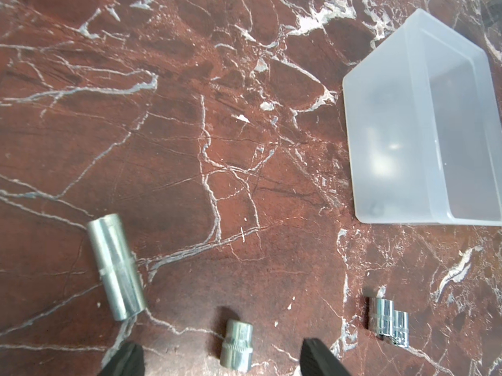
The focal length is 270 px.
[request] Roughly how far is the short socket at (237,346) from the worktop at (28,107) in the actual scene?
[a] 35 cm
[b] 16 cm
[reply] b
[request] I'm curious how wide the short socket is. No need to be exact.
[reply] 2 cm.
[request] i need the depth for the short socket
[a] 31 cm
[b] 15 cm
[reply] b
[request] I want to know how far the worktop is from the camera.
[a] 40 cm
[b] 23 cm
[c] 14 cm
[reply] c
